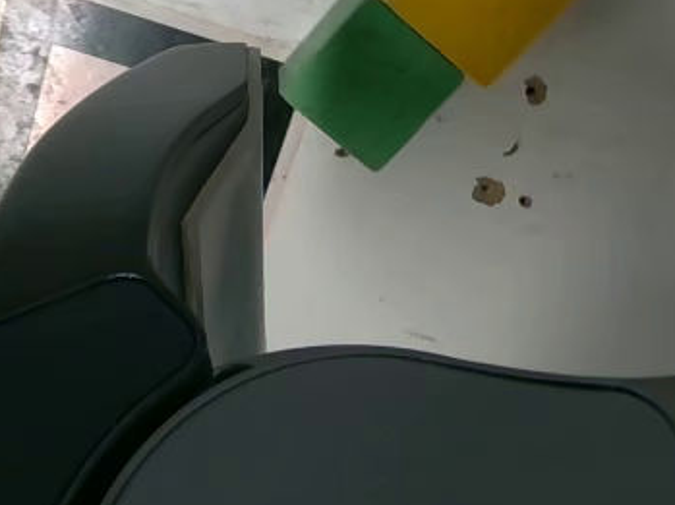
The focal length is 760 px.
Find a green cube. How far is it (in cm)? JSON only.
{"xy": [362, 78], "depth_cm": 23.0}
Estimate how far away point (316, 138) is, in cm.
27.3
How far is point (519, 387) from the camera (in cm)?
6.1
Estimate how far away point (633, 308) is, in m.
0.288
